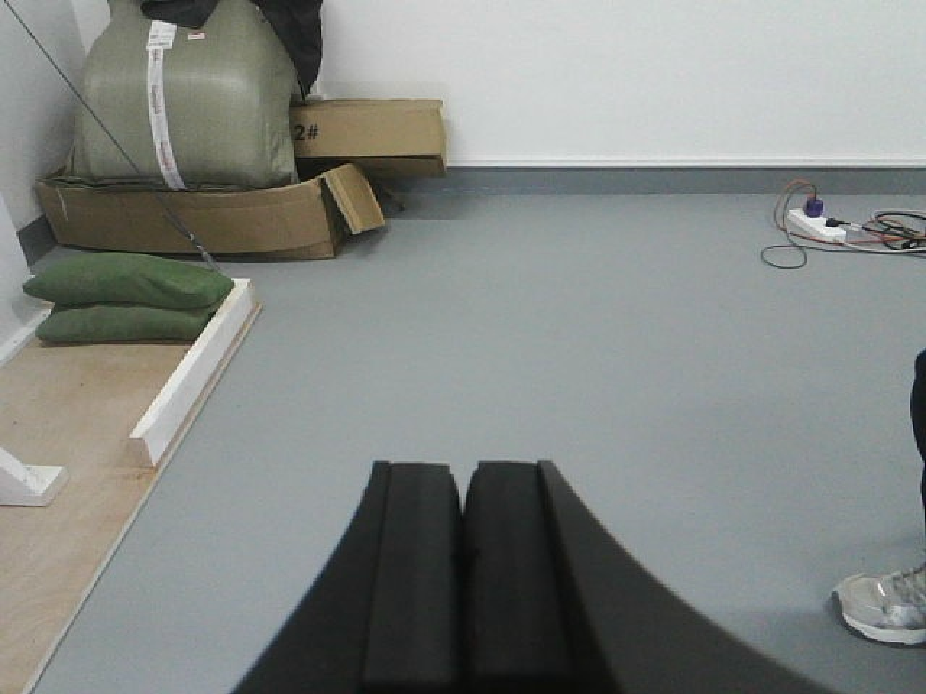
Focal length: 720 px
Prompt: Which sits closer to the camera, the green sack at (x=91, y=278) or the cardboard box at (x=394, y=138), in this frame?
Response: The green sack.

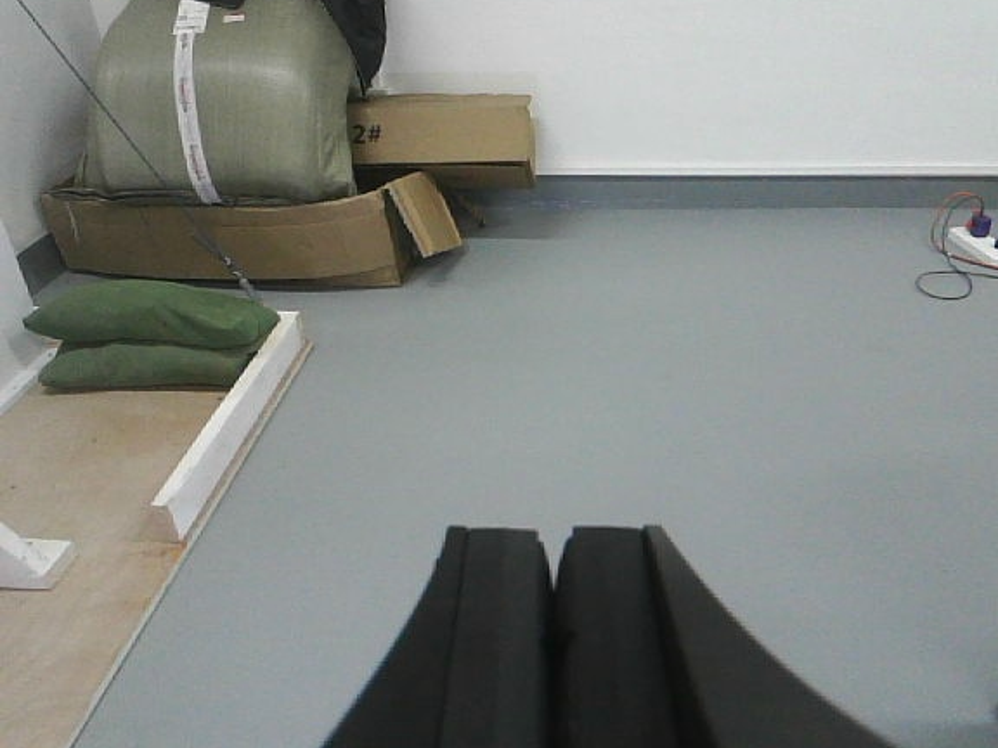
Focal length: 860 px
Prompt: Which sits closer to the camera, the green sack at (x=110, y=310) or the cardboard box at (x=468, y=139), in this frame?
Response: The green sack.

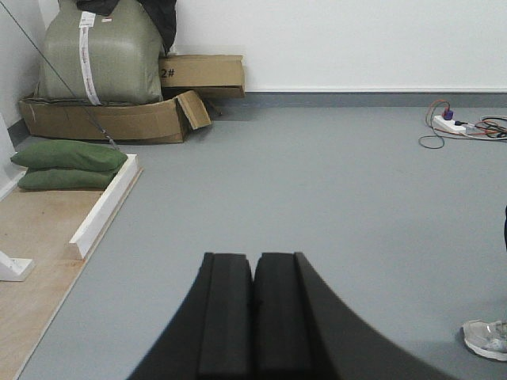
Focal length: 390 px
Prompt: Which sits closer to the camera, the cardboard box at (x=164, y=122) or the green sack at (x=51, y=153), in this frame?
Response: The green sack.

